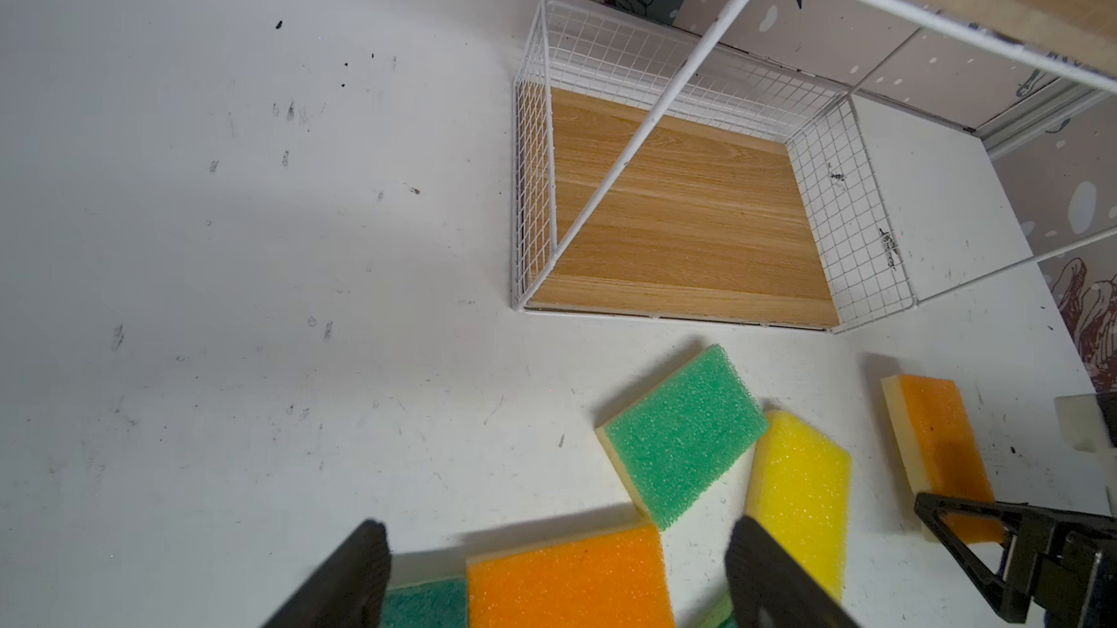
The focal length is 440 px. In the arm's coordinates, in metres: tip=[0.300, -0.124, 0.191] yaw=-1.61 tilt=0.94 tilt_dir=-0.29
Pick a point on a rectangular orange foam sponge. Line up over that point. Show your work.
Rectangular orange foam sponge: at (568, 606)
Where the gripper would land: (444, 518)
Error right in the picture: about 0.068 m
Error up in the picture: about -0.041 m
Picture right, in the arm's axes = (cos(yaw), sin(yaw)) = (cos(-1.61), sin(-1.61)) = (-0.039, -0.999)
Picture up, in the arm's axes = (-sin(yaw), cos(yaw)) = (0.999, -0.039)
Move = error right * picture right + error up * picture up = 0.068 * (-0.039, -0.999) + (-0.041) * (0.999, -0.039) = (-0.044, -0.066) m
New position = tip + move = (0.300, -0.124) + (-0.044, -0.066) = (0.256, -0.190) m
Length of the move = sqrt((-0.044)^2 + (-0.066)^2) = 0.079 m
Lined up before moving (within 0.02 m)? 0.079 >= 0.02, so no
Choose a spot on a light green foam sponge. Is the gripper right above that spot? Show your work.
Light green foam sponge: at (681, 435)
Where the gripper would land: (444, 518)
Error right in the picture: about 0.149 m
Error up in the picture: about 0.046 m
Picture right, in the arm's axes = (cos(yaw), sin(yaw)) = (cos(-1.61), sin(-1.61)) = (-0.039, -0.999)
Picture up, in the arm's axes = (-sin(yaw), cos(yaw)) = (0.999, -0.039)
Move = error right * picture right + error up * picture up = 0.149 * (-0.039, -0.999) + 0.046 * (0.999, -0.039) = (0.040, -0.151) m
New position = tip + move = (0.300, -0.124) + (0.040, -0.151) = (0.340, -0.275) m
Length of the move = sqrt(0.040^2 + (-0.151)^2) = 0.156 m
Lined up (within 0.02 m)? 0.156 >= 0.02, so no
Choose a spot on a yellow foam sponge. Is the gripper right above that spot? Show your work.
Yellow foam sponge: at (801, 468)
Where the gripper would land: (444, 518)
Error right in the picture: about 0.248 m
Error up in the picture: about 0.028 m
Picture right, in the arm's axes = (cos(yaw), sin(yaw)) = (cos(-1.61), sin(-1.61)) = (-0.039, -0.999)
Picture up, in the arm's axes = (-sin(yaw), cos(yaw)) = (0.999, -0.039)
Move = error right * picture right + error up * picture up = 0.248 * (-0.039, -0.999) + 0.028 * (0.999, -0.039) = (0.018, -0.249) m
New position = tip + move = (0.300, -0.124) + (0.018, -0.249) = (0.318, -0.373) m
Length of the move = sqrt(0.018^2 + (-0.249)^2) = 0.250 m
Lined up (within 0.02 m)? 0.250 >= 0.02, so no
